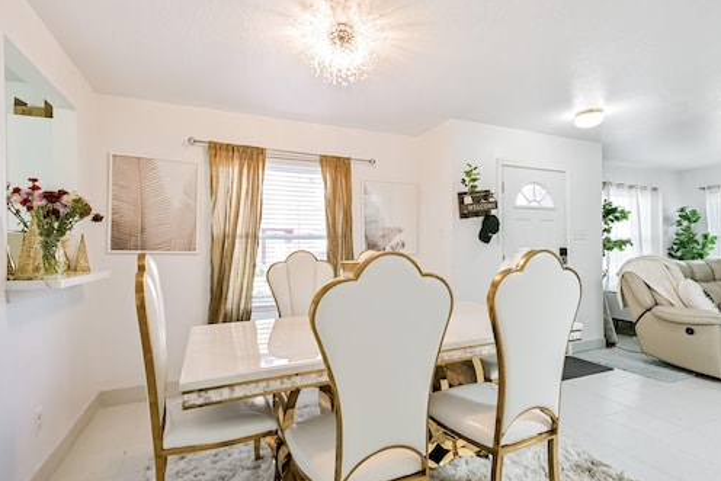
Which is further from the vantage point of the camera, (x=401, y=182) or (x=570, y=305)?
(x=401, y=182)

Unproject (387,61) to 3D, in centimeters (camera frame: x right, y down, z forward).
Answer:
(18, -117, 238)

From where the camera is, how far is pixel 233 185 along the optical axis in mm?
3215

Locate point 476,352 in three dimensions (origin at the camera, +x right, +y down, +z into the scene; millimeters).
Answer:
(535, 517, 1681)

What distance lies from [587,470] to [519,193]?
8.78 ft

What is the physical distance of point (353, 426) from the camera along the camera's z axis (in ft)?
3.64

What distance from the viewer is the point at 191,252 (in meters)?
3.16

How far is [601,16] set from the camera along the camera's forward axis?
1.87 metres

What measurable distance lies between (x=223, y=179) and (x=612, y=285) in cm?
559

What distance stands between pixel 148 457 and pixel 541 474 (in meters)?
2.20

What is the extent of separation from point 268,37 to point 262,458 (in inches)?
94.7

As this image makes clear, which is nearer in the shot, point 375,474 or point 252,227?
point 375,474

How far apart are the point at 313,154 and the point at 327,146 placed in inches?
7.3

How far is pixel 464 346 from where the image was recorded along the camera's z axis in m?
1.65

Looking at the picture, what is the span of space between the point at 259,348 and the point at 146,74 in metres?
2.17

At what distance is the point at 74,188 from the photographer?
244cm

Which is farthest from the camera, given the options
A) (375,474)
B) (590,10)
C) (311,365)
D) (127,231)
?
(127,231)

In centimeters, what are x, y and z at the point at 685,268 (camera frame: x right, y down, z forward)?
(381, 32, 421)

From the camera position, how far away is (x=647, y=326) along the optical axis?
3716 mm

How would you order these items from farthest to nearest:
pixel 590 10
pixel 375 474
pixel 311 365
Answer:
pixel 590 10
pixel 311 365
pixel 375 474

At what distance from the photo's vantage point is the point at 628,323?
512 centimetres

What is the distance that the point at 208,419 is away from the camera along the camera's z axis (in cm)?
157

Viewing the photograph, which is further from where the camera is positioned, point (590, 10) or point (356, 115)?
point (356, 115)
